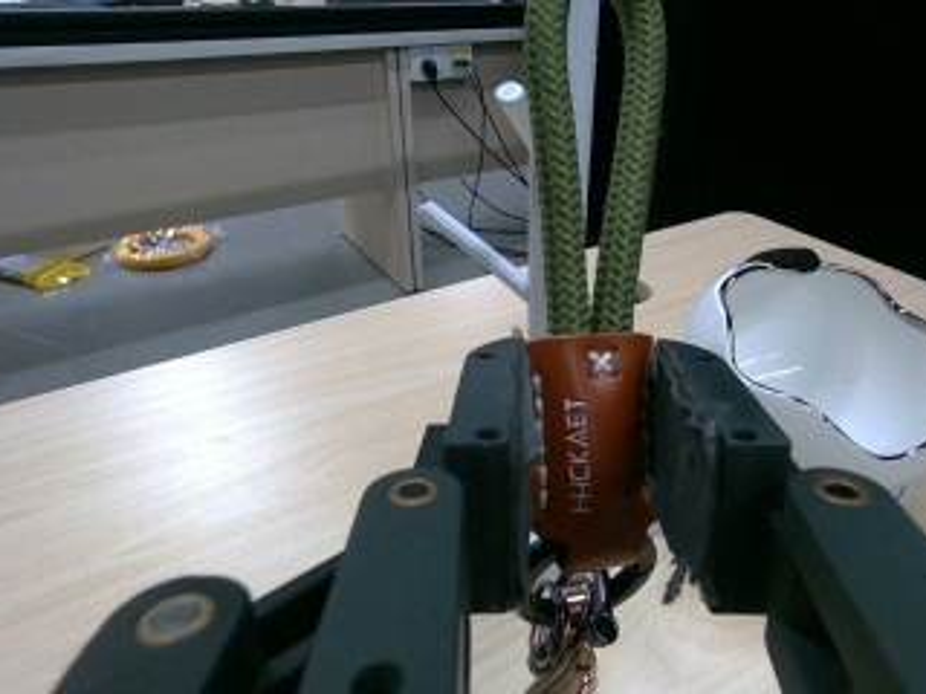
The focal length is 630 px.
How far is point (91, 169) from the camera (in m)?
1.324
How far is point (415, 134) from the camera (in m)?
1.648
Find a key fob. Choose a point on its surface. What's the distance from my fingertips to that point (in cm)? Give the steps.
Where the fingertips would meet: at (594, 389), depth ≈ 11.4 cm
Key fob: at (591, 440), depth ≈ 9.8 cm
Ahead = object depth - fingertip depth = 9.8 - 11.4 = -1.6 cm
Right of the fingertips ≈ -0.2 cm
Down from the fingertips ≈ 0.7 cm
Total distance = √(ahead² + right² + down²) = √((-1.6)² + (-0.2)² + 0.7²) = 1.8 cm
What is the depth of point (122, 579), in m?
0.286
